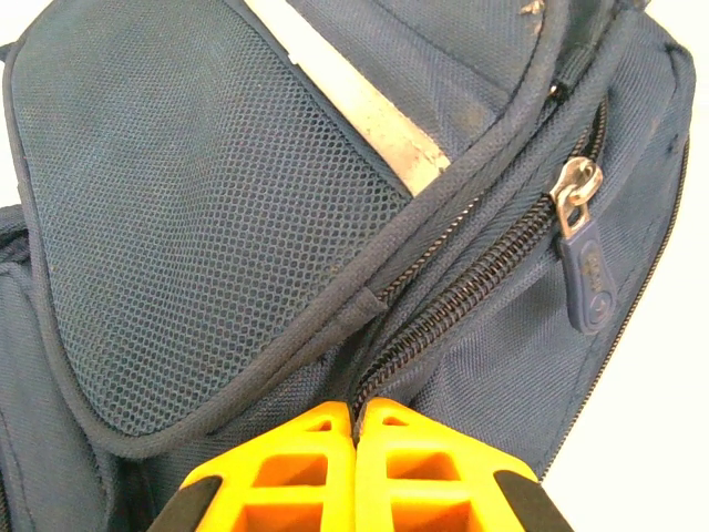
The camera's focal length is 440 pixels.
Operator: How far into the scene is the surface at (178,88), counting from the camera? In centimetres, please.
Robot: 12.9cm
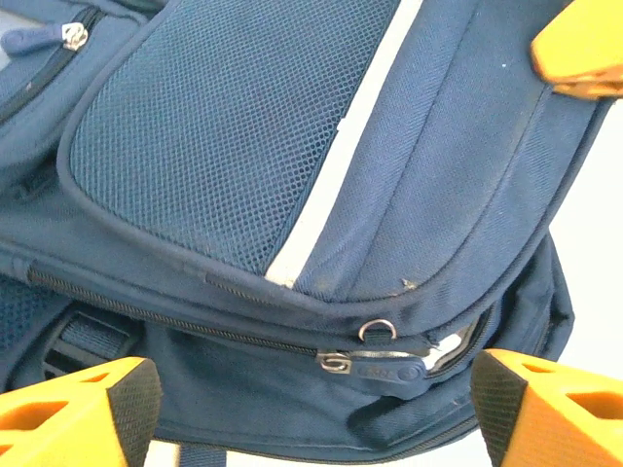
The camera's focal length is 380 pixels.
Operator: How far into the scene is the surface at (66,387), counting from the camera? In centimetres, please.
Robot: 7.5cm
